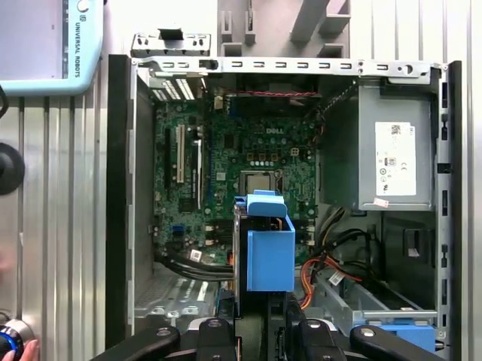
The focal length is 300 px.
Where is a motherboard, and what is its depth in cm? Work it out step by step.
Location: (218, 154)
Edge pixels: (154, 181), (315, 179)
Size in the image = √((315 - 154)² + (181 - 179)²) = 161 px
True size ≈ 24.4 cm
Depth = focal length · true size / size in the image = 300 · 24.4 / 161 = 45.5 cm
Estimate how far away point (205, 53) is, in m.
0.34
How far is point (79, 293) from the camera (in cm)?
46.3
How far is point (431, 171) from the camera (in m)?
0.31
